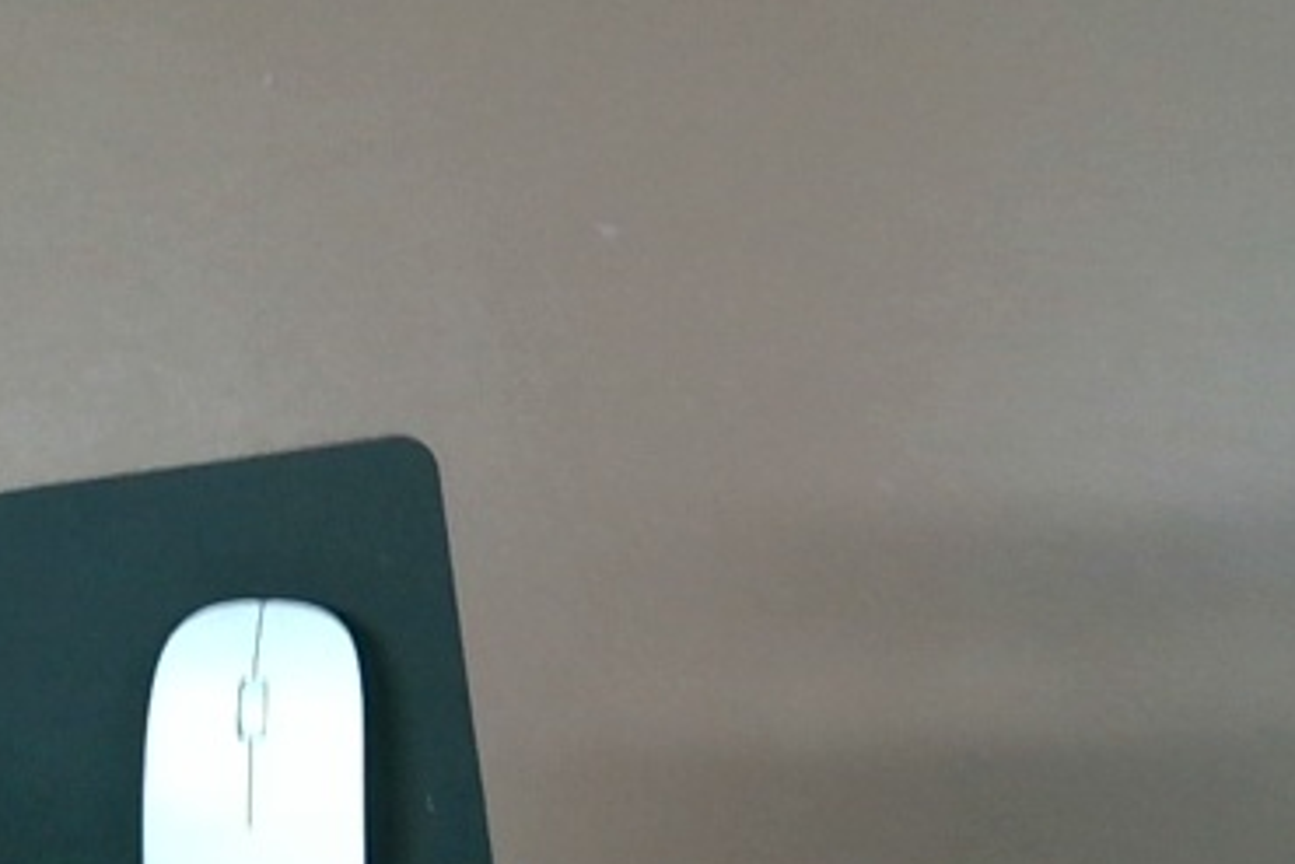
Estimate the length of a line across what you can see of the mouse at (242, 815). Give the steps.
Real span ≈ 5.7 cm
Edge pixels: (145, 815), (362, 815)
Apparent span = 362 − 145 = 217 px
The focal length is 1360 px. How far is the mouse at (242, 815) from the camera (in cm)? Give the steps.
Distance from the camera = focal length × real span / apparent span = 1360 × 5.7 / 217 = 35.7 cm
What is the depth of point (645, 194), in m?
0.372
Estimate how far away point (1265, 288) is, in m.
0.369
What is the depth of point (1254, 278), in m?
0.369
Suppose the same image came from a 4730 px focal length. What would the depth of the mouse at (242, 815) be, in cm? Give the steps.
Distance from the camera = focal length × real span / apparent span = 4730 × 5.7 / 217 = 124.2 cm
